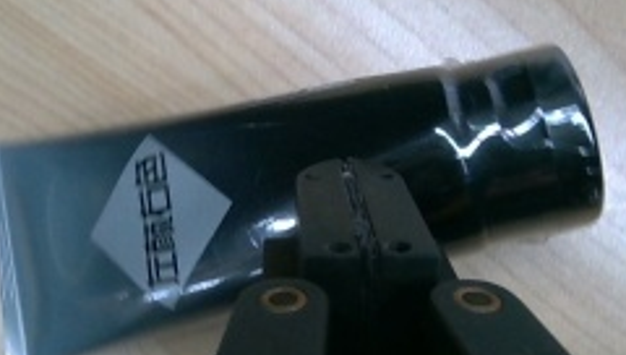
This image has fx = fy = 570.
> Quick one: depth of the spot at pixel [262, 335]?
6.4 cm
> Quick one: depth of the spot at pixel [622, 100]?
13.8 cm
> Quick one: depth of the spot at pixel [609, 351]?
13.7 cm
